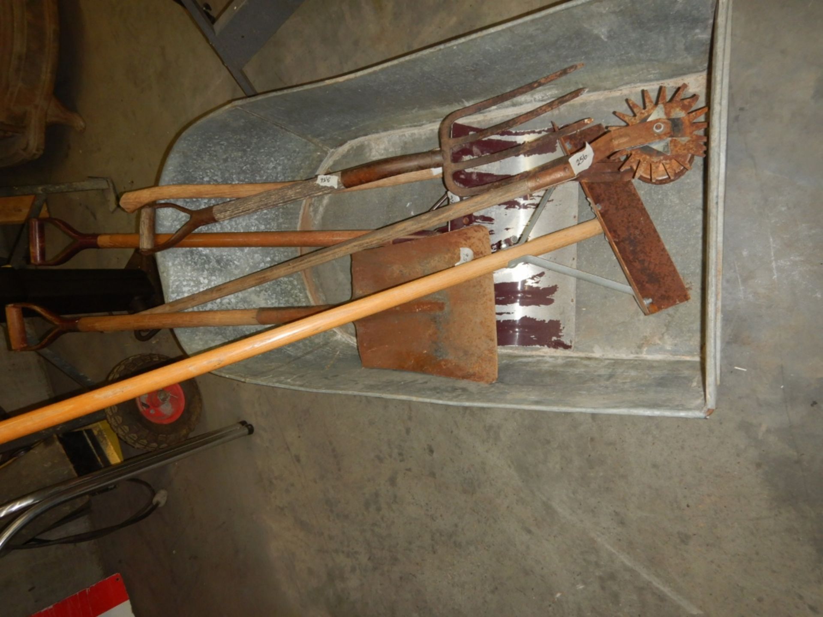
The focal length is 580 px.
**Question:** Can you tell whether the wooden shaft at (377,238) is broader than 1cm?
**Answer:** yep

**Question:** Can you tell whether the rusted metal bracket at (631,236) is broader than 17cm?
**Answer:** nope

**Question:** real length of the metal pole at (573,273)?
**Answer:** around 26.4cm

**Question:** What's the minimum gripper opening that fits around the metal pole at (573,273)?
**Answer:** around 1.4cm

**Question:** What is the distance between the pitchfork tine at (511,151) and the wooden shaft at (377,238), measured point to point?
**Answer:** around 33.6cm

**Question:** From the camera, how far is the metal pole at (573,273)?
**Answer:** around 124.5cm

